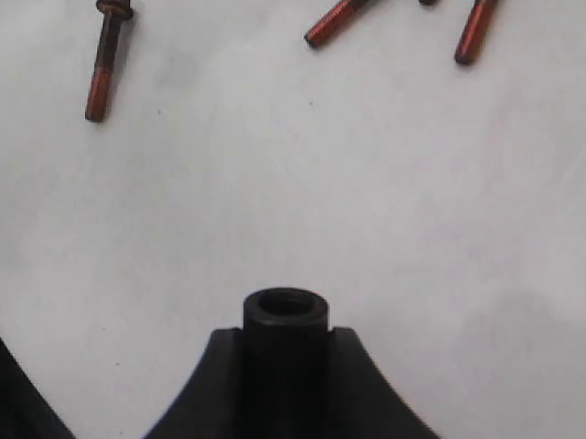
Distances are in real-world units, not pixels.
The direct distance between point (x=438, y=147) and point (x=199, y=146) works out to 11.7 cm.
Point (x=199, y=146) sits 27.4 cm from the camera.
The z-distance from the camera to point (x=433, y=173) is 24.3 cm.
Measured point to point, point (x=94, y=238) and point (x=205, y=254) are 6.2 cm apart.
